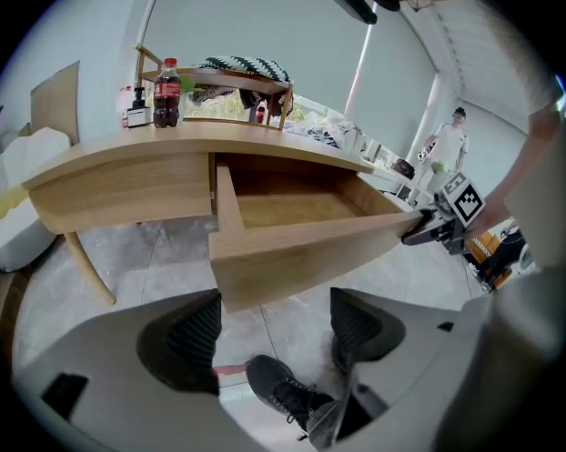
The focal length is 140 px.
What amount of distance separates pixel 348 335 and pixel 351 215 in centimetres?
28.1

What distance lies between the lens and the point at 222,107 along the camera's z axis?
3.052 ft

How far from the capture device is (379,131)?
1.289 m

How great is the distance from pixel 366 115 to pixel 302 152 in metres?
1.652

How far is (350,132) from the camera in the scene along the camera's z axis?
1.023 meters

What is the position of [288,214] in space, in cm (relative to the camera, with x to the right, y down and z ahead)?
(0.9, -2.1, 24.4)

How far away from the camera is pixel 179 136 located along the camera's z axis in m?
0.125

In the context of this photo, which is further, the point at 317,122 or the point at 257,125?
the point at 317,122

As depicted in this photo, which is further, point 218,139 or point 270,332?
point 270,332

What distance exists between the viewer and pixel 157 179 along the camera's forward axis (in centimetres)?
15.1

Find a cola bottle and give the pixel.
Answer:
(168,91)

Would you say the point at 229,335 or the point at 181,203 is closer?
the point at 181,203

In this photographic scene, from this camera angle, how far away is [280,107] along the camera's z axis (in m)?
0.657

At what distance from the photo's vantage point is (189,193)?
7.45 inches

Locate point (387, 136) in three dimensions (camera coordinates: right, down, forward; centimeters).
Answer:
(139.3, -118.0, 137.9)

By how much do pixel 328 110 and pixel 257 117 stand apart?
722 mm

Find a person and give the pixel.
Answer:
(449, 146)

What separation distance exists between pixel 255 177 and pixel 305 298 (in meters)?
0.451

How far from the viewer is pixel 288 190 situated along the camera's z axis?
311mm
